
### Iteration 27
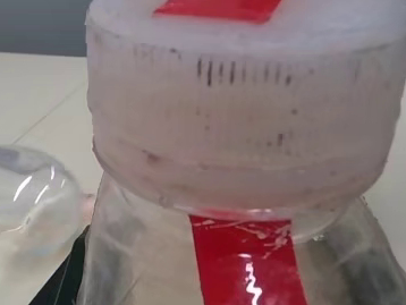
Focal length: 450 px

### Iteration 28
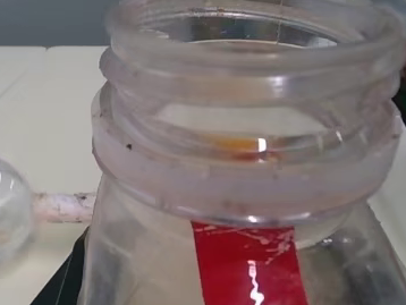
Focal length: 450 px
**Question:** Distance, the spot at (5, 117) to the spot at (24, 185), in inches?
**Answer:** 8.3 inches

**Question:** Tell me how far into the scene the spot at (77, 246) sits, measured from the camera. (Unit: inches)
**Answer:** 2.9 inches

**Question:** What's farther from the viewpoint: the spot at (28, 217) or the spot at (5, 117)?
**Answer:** The spot at (5, 117)

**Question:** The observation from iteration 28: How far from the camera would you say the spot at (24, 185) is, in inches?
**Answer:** 10.2 inches

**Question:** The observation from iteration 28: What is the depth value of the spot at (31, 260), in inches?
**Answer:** 10.3 inches

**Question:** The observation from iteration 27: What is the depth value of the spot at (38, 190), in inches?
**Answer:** 10.7 inches

